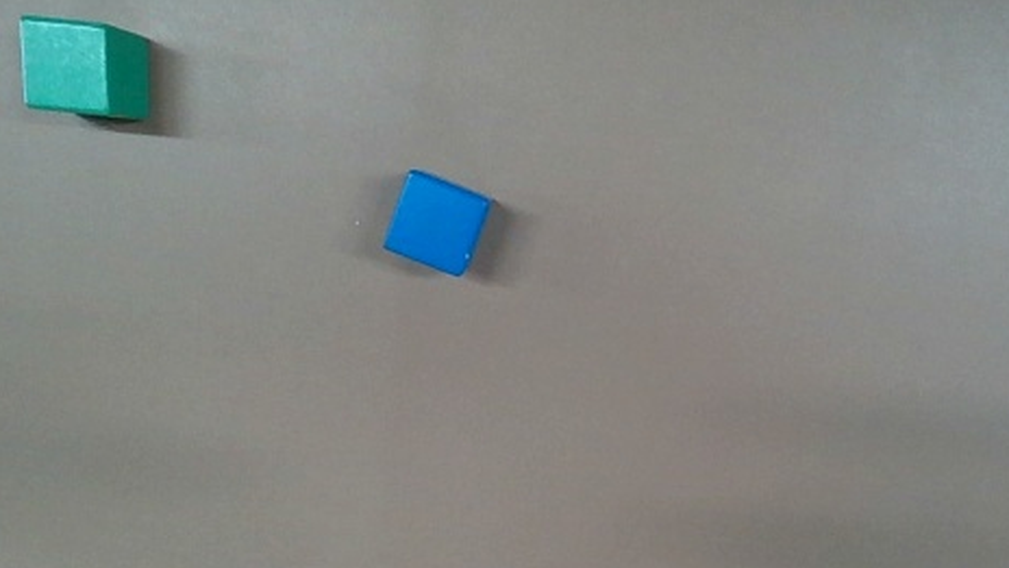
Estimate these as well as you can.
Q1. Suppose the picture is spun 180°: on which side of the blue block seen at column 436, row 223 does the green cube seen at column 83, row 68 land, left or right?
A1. right

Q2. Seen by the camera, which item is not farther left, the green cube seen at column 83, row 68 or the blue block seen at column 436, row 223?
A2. the blue block

